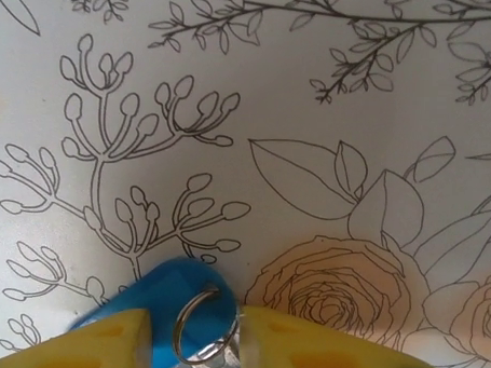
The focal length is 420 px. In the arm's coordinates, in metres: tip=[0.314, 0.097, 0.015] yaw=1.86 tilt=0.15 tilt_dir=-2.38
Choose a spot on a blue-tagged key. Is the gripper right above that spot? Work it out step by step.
Blue-tagged key: at (166, 296)
Spot straight below the gripper: (196, 323)
Error right in the picture ≈ -0.007 m
Error up in the picture ≈ 0.006 m
Picture right, in the arm's axes = (cos(yaw), sin(yaw)) = (cos(1.86), sin(1.86)) = (-0.285, 0.958)
Picture up, in the arm's axes = (-sin(yaw), cos(yaw)) = (-0.958, -0.285)
Move = error right × picture right + error up × picture up = -0.007 × (-0.285, 0.958) + 0.006 × (-0.958, -0.285) = (-0.004, -0.008) m
Goal = tip + move = (0.314, 0.097) + (-0.004, -0.008) = (0.310, 0.089) m
Distance to move = √((-0.004)² + (-0.008)²) = 0.009 m
Lined up (within 0.02 m)? 0.009 < 0.02, so yes
